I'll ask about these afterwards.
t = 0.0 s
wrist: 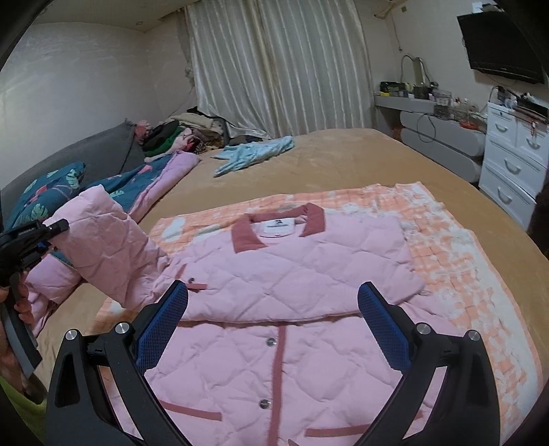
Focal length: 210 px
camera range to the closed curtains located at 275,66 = 203.1 cm
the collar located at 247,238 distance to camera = 49.8 cm
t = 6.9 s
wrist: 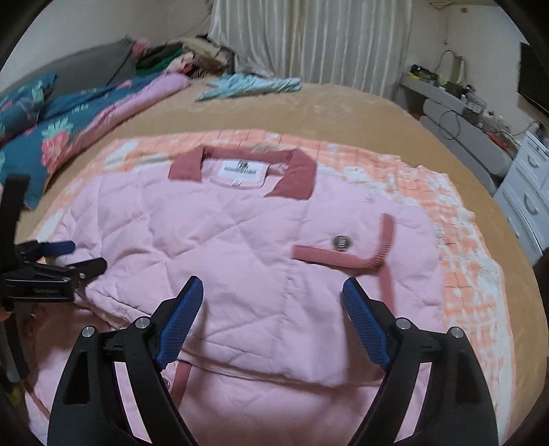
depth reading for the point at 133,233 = 16.9 cm
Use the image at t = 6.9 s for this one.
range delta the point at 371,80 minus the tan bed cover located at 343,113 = 116.7 cm
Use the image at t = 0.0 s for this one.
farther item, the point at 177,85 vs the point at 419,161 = The point at 177,85
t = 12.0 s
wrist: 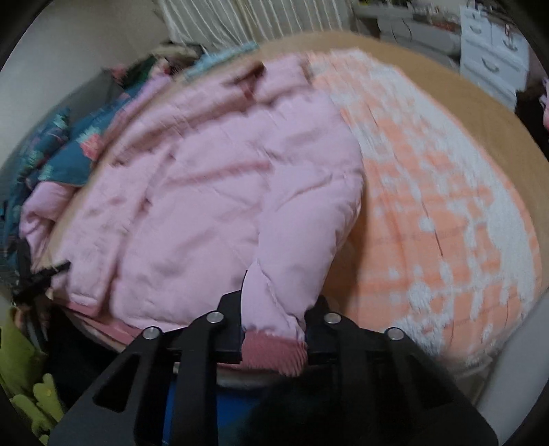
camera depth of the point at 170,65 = 152.9 cm
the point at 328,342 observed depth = 6.8 cm
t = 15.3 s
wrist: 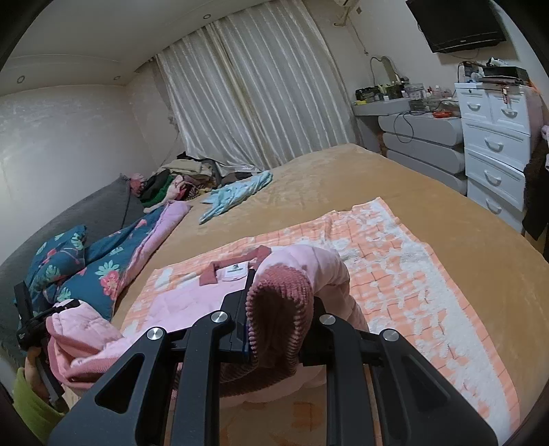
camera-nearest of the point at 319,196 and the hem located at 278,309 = The hem located at 278,309
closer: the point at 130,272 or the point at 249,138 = The point at 130,272
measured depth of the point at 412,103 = 144.6 cm
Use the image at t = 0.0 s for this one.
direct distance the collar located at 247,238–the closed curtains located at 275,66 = 249.6 cm
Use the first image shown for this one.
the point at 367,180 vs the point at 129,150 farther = The point at 129,150
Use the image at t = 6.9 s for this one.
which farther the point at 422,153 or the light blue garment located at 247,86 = The light blue garment located at 247,86
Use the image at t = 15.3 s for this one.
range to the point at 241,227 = 90.1 cm
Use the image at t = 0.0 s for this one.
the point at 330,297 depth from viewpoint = 29.6 cm
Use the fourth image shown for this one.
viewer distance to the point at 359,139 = 251.6 cm
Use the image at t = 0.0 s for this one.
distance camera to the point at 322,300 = 29.6 cm
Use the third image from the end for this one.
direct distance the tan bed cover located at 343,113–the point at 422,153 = 32.1 cm
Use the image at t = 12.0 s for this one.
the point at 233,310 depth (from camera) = 8.5 cm
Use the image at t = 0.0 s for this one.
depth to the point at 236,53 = 192.0 cm
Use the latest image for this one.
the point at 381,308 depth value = 32.3 cm
